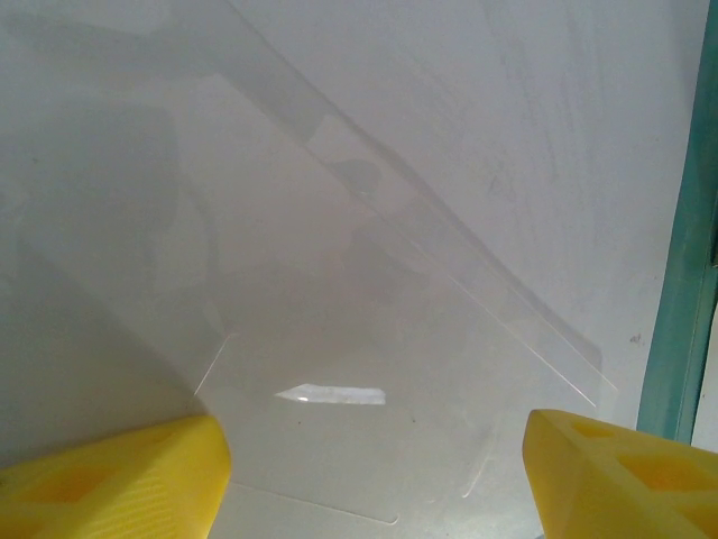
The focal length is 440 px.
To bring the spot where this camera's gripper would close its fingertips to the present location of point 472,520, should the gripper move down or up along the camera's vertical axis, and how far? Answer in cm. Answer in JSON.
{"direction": "down", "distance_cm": 4.3}

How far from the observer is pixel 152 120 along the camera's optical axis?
0.07 metres

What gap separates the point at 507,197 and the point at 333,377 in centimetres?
6.6

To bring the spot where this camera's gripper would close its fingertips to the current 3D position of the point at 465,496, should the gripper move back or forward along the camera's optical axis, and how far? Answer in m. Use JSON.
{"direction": "forward", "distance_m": 0.037}

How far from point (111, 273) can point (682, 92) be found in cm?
18.7

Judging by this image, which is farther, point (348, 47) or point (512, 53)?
point (512, 53)

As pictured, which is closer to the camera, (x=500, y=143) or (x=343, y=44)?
(x=343, y=44)

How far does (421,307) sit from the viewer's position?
0.360ft

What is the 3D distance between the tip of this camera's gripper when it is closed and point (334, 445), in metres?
0.01

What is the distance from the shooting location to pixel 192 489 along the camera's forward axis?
80 mm

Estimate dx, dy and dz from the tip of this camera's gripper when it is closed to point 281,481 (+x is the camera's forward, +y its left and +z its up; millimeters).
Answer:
(4, 19, -12)

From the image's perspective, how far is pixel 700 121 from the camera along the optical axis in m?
0.16

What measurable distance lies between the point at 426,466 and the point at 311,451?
3.8 centimetres

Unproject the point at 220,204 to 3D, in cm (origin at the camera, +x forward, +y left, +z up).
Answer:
(8.1, 2.6, 1.2)

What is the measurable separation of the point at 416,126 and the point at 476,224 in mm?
31

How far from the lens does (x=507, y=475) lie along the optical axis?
0.459 ft

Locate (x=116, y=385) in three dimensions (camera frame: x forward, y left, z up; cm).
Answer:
(7.7, 4.3, -2.1)

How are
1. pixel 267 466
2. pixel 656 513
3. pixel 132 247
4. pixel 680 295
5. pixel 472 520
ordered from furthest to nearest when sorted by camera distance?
1. pixel 680 295
2. pixel 472 520
3. pixel 267 466
4. pixel 132 247
5. pixel 656 513

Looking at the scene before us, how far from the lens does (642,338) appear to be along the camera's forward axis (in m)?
0.17

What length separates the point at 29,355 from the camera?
0.07m

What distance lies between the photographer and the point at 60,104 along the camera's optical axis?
67mm

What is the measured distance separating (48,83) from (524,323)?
124 millimetres

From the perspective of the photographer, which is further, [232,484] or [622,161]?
[622,161]

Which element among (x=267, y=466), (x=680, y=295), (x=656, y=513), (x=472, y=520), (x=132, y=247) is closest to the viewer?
(x=656, y=513)

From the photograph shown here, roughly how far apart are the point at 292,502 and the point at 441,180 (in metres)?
0.08

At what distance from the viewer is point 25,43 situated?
6.3 cm

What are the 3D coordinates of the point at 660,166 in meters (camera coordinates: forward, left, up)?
(0.155, -0.107, 0.036)
